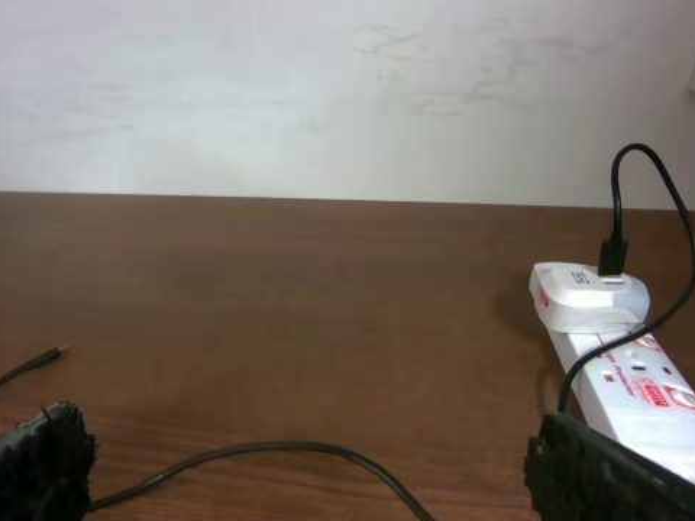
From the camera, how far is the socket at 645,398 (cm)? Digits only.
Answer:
29.6
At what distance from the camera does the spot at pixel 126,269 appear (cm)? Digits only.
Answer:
47.4
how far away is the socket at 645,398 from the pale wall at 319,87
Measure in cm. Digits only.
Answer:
44.9
